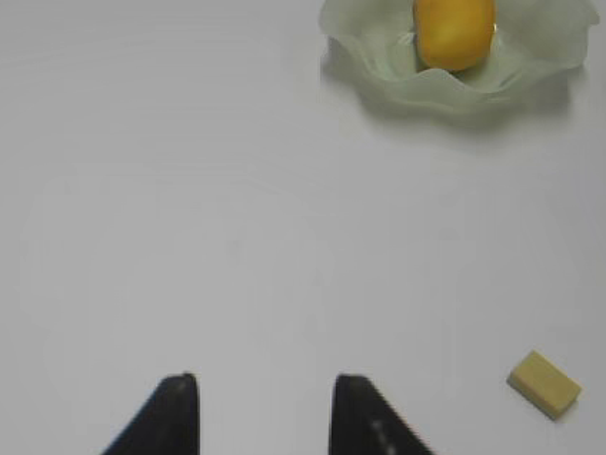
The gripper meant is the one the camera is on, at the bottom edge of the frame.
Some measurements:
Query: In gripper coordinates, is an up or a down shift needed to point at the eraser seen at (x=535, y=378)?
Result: Down.
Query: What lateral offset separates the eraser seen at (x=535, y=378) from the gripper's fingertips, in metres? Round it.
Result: Right by 0.15m.
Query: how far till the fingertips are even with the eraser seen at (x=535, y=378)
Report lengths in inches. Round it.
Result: 9in.
